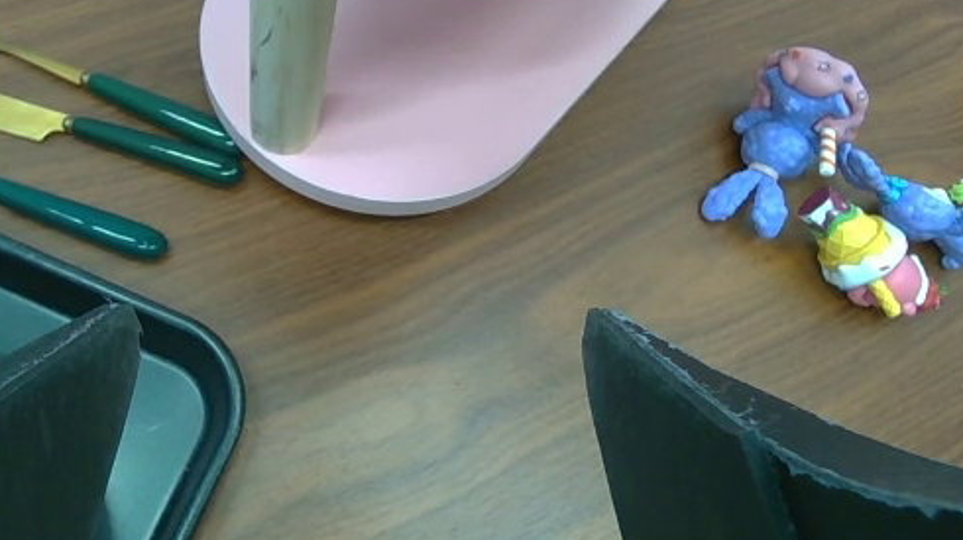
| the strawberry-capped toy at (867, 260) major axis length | 3.2 in |
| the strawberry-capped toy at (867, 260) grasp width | 1.5 in |
